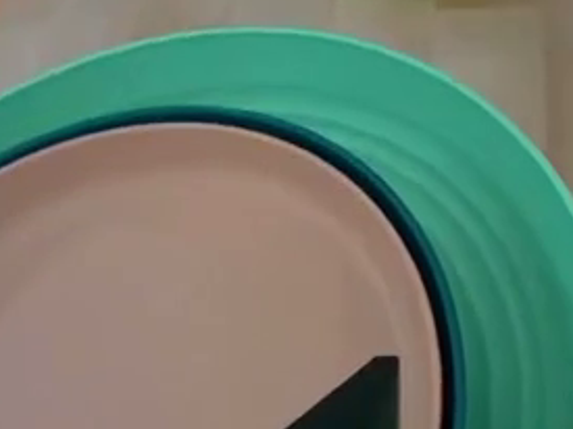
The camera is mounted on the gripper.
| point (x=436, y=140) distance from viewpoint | 216 mm |
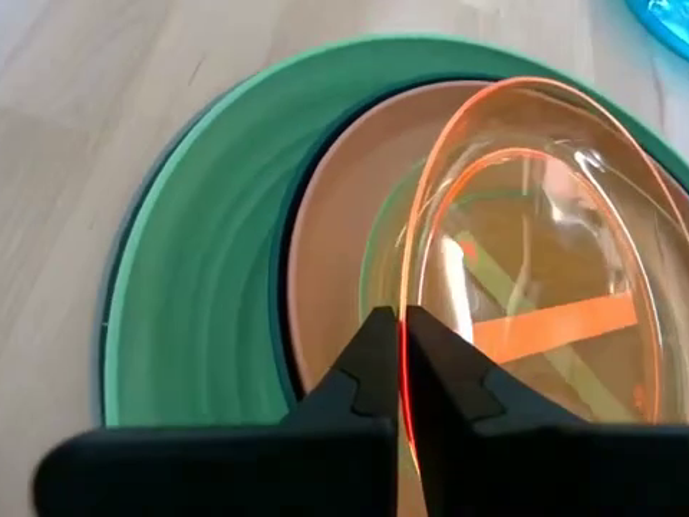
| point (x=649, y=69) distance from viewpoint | 310 mm |
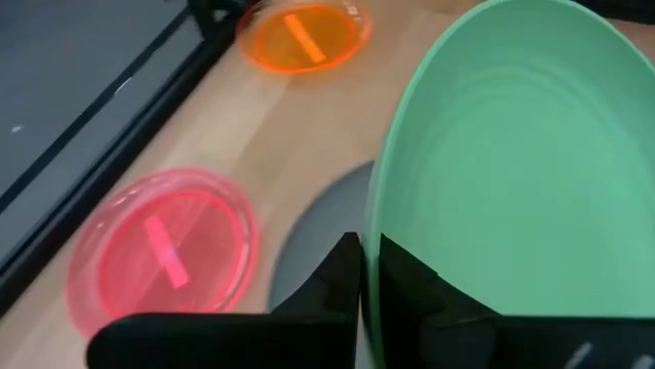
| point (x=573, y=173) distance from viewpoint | 155 mm |
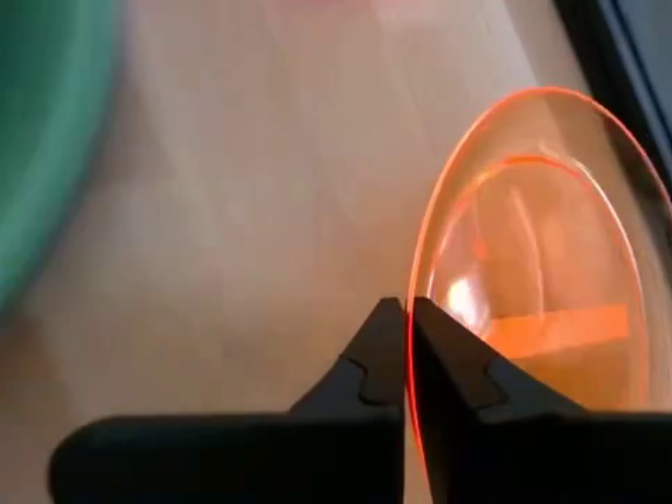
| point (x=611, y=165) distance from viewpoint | 195 mm |
